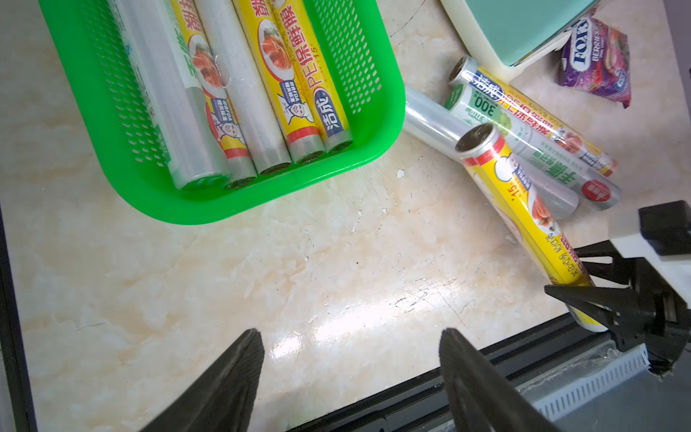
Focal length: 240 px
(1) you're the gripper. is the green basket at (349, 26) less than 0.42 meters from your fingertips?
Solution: yes
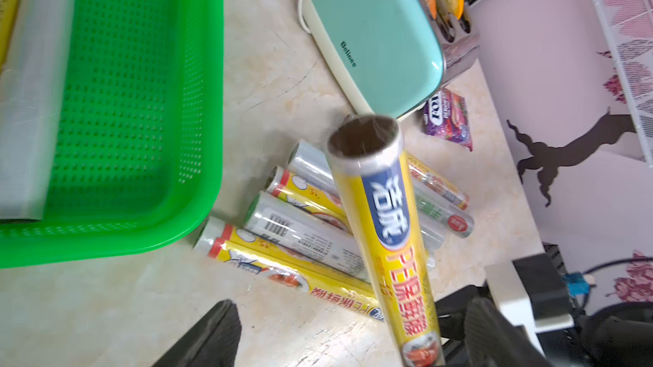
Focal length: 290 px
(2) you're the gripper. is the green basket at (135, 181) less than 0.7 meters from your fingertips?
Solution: yes
